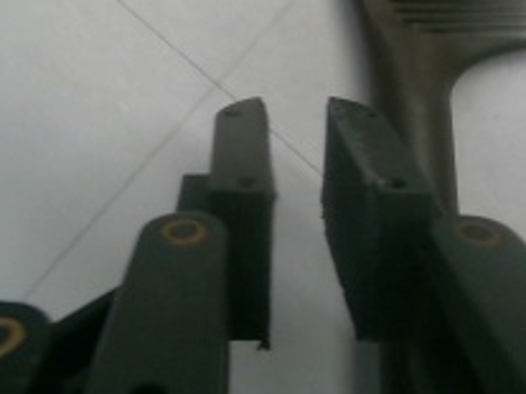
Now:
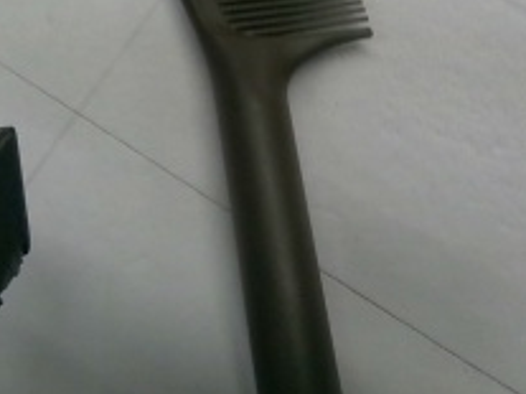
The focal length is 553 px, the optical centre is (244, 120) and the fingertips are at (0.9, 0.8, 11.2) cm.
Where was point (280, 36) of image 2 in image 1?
[449, 34]
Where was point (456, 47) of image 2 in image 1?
out of view
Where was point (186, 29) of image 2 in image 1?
[344, 12]
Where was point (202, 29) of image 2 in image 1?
[364, 15]
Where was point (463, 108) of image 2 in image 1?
out of view
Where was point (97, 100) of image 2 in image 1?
[239, 73]
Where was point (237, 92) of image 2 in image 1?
[398, 89]
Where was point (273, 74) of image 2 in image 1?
[437, 75]
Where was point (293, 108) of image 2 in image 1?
[455, 114]
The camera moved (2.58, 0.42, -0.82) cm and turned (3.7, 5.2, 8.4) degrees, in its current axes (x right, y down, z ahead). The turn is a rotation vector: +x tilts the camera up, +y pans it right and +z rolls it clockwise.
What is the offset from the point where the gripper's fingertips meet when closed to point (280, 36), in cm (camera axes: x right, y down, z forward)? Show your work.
Same point in image 1: (449, 34)
Lens distortion: small
Corrected for the turn = (449, 34) rotated by (-3.7, -5.2, -8.4) degrees = (381, 48)
Disparity in x = 381 − 280 = 101 px
Pixels from centre = 381 − 244 = 137 px
Depth = (focal length × move right − pixels from centre × move ahead) / disparity = (553 × 2.58 − 137 × (-0.82)) / 101 = (1426.74 − (-112.34)) / 101 = 1539.08 / 101 = 15.2 cm
Right of the camera = (x − centre x) × depth / focal length = (280 − 244) × 15.2 / 553 = 1.0 cm
Down from the camera = (y − centre y) × depth / focal length = (36 − 120) × 15.2 / 553 = -2.3 cm
From the fingertips = (right, down, depth) − fingertips = (1.0, -2.3, 15.2) − (0.9, 0.8, 11.2) = (0.1, -3.1, 4.0) cm
Between the fingers? no
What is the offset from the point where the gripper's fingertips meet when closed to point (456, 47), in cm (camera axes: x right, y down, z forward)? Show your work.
Same point in image 1: out of view, so can't triangulate
Estimated depth ≈ 15.6 cm
Right of the camera = (x − centre x) × depth / focal length = (456 − 244) × 15.6 / 553 = 6.0 cm
Down from the camera = (y − centre y) × depth / focal length = (47 − 120) × 15.6 / 553 = -2.1 cm
From the fingertips = (right, down, depth) − fingertips = (6.0, -2.1, 15.6) − (0.9, 0.8, 11.2) = (5.1, -2.9, 4.4) cm
Between the fingers? no
